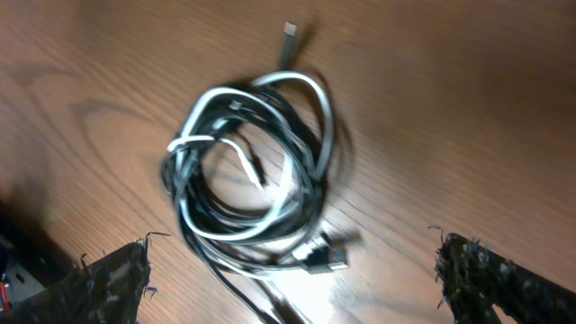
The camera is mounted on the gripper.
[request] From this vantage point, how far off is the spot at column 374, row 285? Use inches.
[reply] 8.1
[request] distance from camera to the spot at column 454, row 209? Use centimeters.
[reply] 18.5
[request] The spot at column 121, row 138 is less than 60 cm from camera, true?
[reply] Yes.
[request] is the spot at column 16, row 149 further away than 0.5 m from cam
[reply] No.
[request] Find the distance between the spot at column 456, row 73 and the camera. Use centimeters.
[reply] 17.8
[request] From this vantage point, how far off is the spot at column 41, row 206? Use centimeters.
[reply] 32.3
